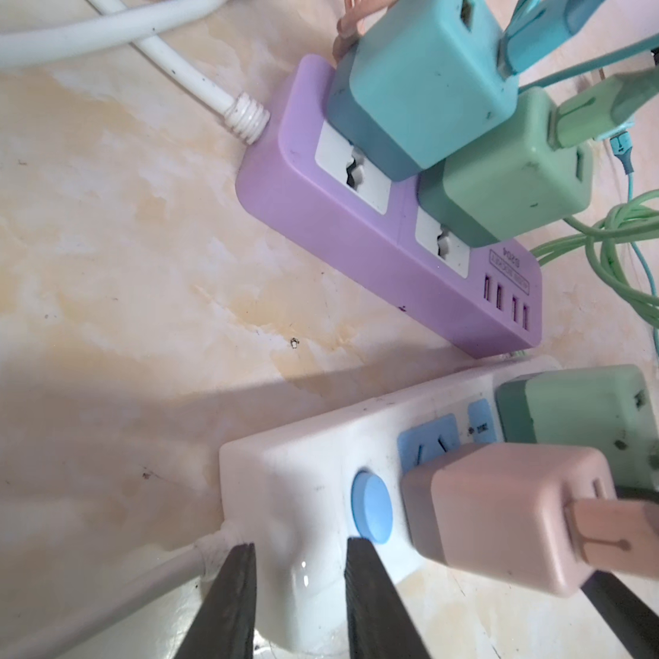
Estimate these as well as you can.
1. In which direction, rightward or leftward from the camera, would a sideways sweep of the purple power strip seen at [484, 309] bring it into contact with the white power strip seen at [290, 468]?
Leftward
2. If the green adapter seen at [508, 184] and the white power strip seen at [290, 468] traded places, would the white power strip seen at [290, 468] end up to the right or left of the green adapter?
Right
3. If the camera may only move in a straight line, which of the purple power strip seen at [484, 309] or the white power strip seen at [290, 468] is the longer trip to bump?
The purple power strip
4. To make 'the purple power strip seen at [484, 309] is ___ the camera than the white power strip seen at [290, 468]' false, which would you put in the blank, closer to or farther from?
Closer to
